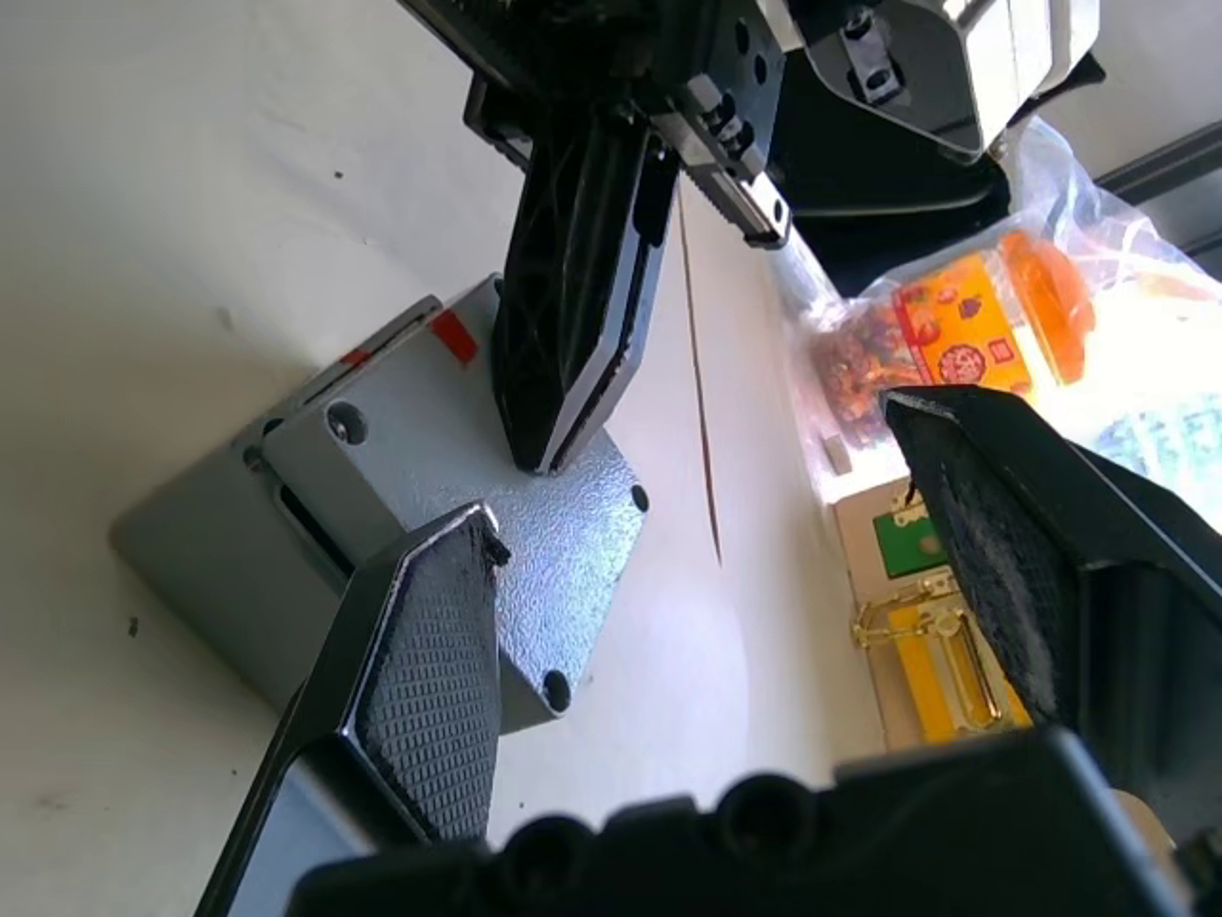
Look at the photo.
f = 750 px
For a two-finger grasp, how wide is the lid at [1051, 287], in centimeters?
3.8

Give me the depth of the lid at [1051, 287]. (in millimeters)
471

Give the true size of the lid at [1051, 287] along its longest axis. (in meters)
0.090

